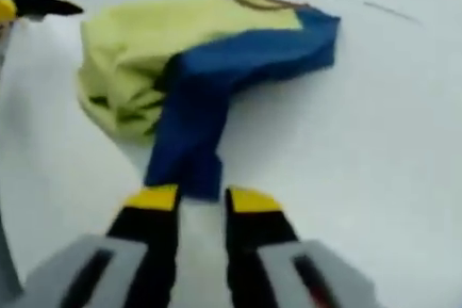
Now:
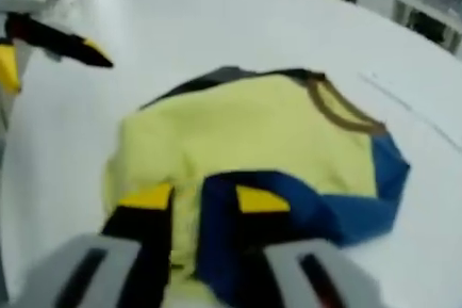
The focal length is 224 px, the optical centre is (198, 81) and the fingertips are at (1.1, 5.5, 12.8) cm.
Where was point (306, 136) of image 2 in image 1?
[233, 20]
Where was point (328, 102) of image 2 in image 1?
[251, 0]
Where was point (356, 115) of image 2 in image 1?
[278, 3]
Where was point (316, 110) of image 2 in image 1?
[241, 6]
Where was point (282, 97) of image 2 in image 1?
[209, 4]
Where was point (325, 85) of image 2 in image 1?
out of view
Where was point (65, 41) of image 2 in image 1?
[43, 3]
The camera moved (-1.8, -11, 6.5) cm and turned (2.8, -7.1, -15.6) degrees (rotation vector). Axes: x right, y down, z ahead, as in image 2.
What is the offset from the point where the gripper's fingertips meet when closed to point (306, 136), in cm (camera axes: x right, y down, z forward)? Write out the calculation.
Match in image 1: (233, 20)
Lens distortion: too large to triangulate
Depth ≈ 22.4 cm
Right of the camera ≈ 12.0 cm
Down from the camera ≈ 6.2 cm
From the fingertips = (right, down, depth) − fingertips = (12.0, 6.2, 22.4) − (1.1, 5.5, 12.8) = (10.9, 0.7, 9.6) cm
Between the fingers? no
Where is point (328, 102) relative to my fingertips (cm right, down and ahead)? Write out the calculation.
Match in image 1: (251, 0)
Lens distortion: too large to triangulate
Depth ≈ 26.9 cm
Right of the camera ≈ 17.9 cm
Down from the camera ≈ 3.0 cm
From the fingertips = (right, down, depth) − fingertips = (17.9, 3.0, 26.9) − (1.1, 5.5, 12.8) = (16.8, -2.5, 14.1) cm
Between the fingers? no
